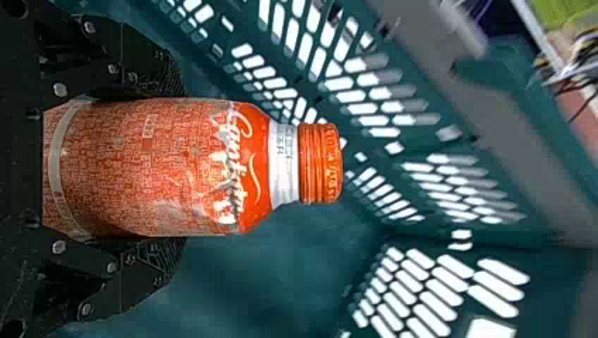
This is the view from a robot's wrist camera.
From the camera, how far is the surface at column 381, row 227? Tell me briefly.
399 millimeters from the camera.

Compare the depth of the surface at column 270, row 195 and the surface at column 206, row 73. Which is farther? Tell me briefly.
Probably the surface at column 206, row 73.

What is the depth value of the surface at column 323, row 189? Tell me briefly.
Looks like 140 millimeters.

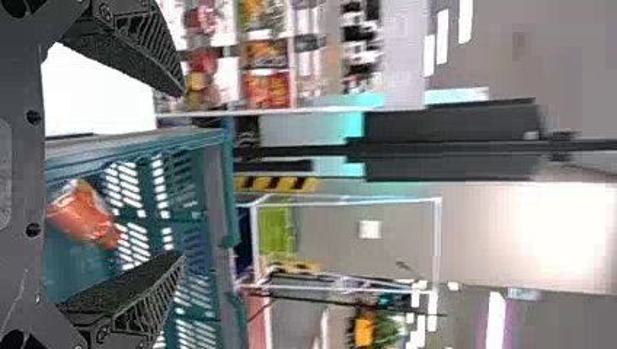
From the camera, how far is the surface at column 367, row 272? Tell me briefly.
2224 millimeters from the camera.

Compare the depth of the surface at column 274, row 60 and the surface at column 344, row 118. Which is farther? Tell me briefly.
Probably the surface at column 344, row 118.

What is the depth value of the surface at column 90, row 127? Tell me briefly.
Looks like 589 millimeters.

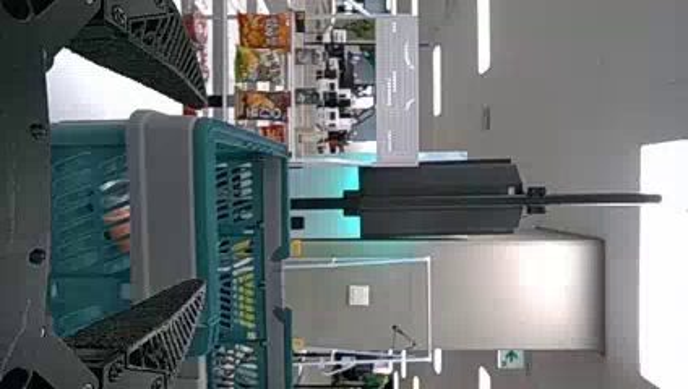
From the camera, how far is the surface at column 563, row 226? Tell me briefly.
2574 millimeters from the camera.

Compare the depth of the surface at column 555, row 96 and the surface at column 495, row 316. Which is farther? Tell me briefly.
Probably the surface at column 555, row 96.

What is the depth value of the surface at column 398, row 229? Tell me briefly.
Looks like 1576 millimeters.

